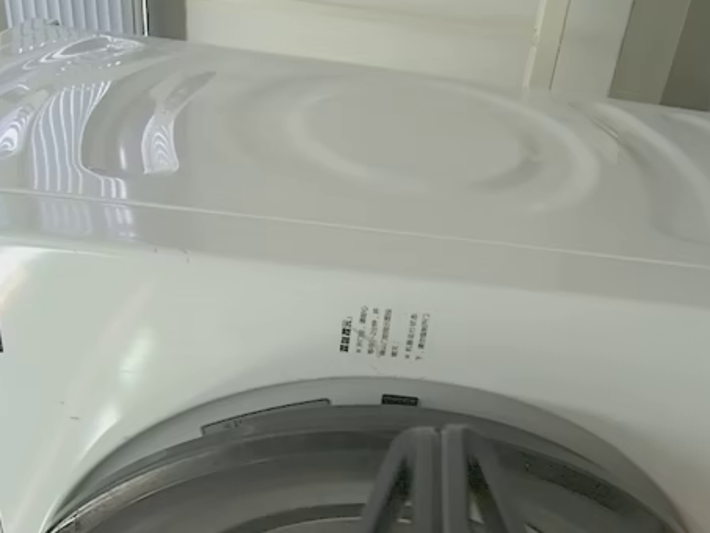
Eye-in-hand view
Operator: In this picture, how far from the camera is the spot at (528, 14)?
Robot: Around 1.144m
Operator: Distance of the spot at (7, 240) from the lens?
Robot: Around 0.400m
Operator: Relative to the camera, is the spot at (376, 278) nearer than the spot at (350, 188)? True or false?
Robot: True
